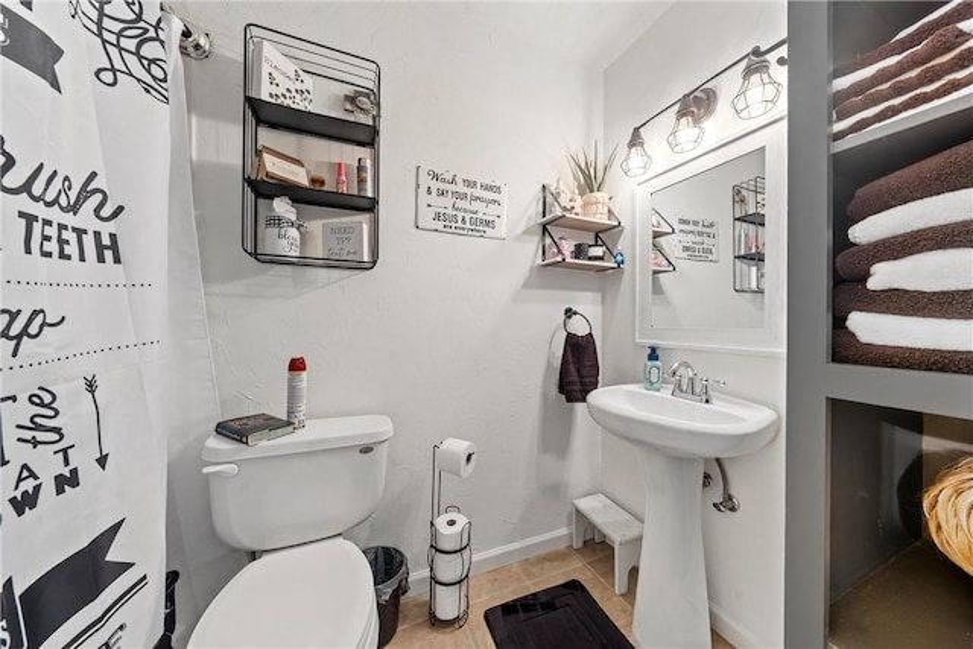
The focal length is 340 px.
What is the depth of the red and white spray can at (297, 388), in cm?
104.6
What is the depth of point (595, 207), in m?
1.496
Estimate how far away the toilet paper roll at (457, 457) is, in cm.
120.1
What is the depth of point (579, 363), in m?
1.484
